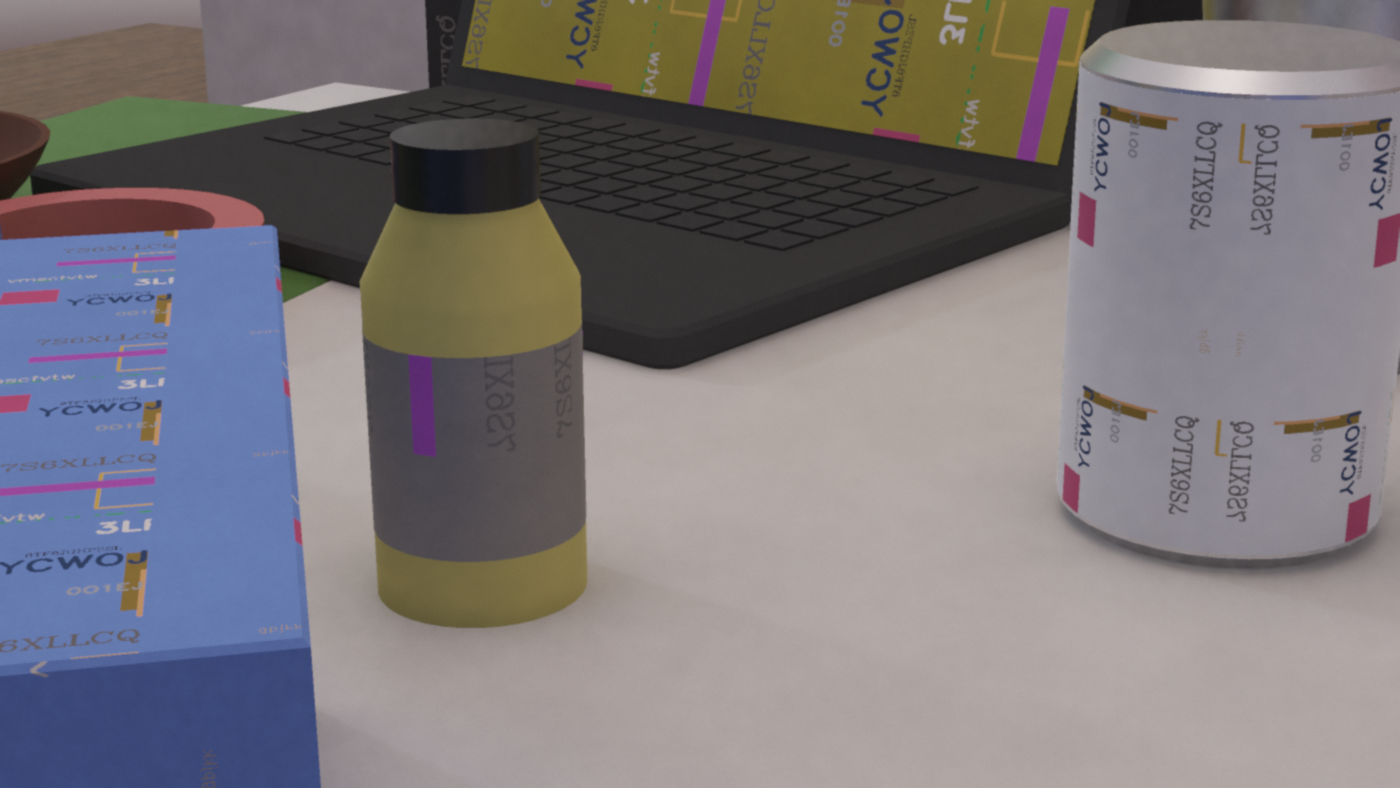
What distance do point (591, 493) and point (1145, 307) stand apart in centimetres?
14.1

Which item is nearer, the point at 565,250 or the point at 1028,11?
the point at 565,250

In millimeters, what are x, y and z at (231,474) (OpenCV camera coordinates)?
(-57, 10, 257)

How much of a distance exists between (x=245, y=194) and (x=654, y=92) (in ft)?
0.631

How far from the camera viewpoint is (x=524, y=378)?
0.423 m

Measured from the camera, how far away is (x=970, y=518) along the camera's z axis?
0.492 meters

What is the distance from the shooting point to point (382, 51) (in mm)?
2899

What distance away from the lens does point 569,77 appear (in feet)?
2.933

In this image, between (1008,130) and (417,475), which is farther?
(1008,130)

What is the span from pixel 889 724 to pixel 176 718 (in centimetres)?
20.6

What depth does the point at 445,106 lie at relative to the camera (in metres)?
0.888

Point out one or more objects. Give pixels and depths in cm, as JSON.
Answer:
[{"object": "can", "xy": [1232, 290], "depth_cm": 44.0}]

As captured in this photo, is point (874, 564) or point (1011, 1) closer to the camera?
point (874, 564)

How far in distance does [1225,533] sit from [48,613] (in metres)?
0.300

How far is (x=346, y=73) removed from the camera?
2.944 m

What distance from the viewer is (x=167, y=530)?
0.790 feet

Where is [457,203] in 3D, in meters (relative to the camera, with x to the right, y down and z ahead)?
(-0.048, -0.038, 0.415)

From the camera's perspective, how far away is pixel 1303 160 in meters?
0.430
